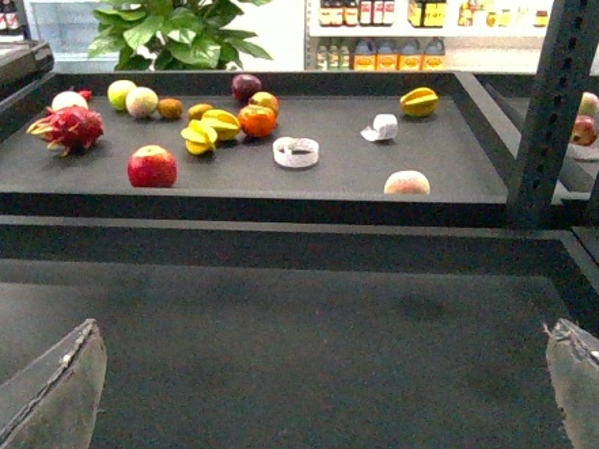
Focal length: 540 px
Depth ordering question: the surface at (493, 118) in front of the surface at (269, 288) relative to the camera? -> No
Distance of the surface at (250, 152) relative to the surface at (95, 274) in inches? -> 18.7
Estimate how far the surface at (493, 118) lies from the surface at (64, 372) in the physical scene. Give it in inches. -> 47.9
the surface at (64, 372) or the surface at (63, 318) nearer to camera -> surface at (64, 372)
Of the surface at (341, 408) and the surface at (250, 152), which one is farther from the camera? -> surface at (250, 152)
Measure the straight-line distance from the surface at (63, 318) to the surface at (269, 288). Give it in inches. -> 11.3
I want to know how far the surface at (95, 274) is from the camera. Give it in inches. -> 31.6
